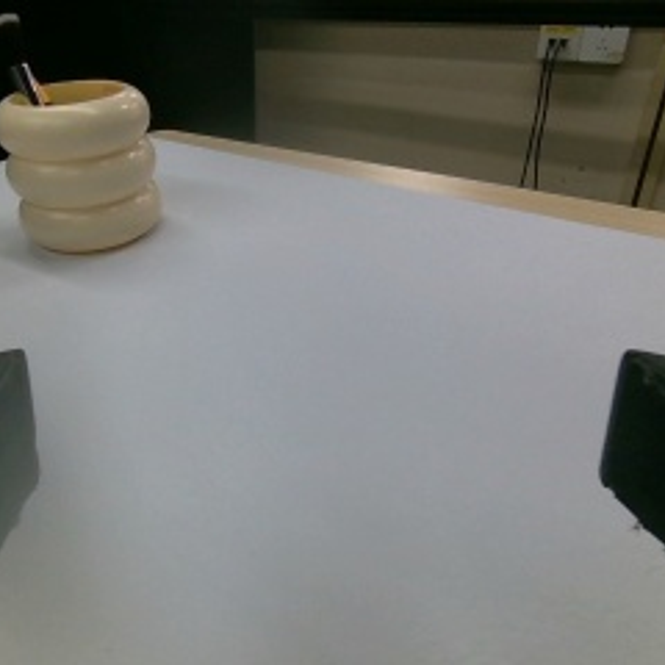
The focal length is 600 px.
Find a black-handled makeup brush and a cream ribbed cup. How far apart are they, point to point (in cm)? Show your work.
Black-handled makeup brush: pixel (4, 29), depth ≈ 37.7 cm
Cream ribbed cup: pixel (81, 167), depth ≈ 38.3 cm
Difference across the image ≈ 9.9 cm
Depth difference = 38.3 - 37.7 = 0.6 cm
Distance = sqrt(difference across the image^2 + depth difference^2) = sqrt(9.9^2 + 0.6^2) = 9.9 cm
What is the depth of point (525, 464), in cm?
23.2
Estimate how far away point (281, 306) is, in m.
0.343
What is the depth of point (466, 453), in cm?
24.0
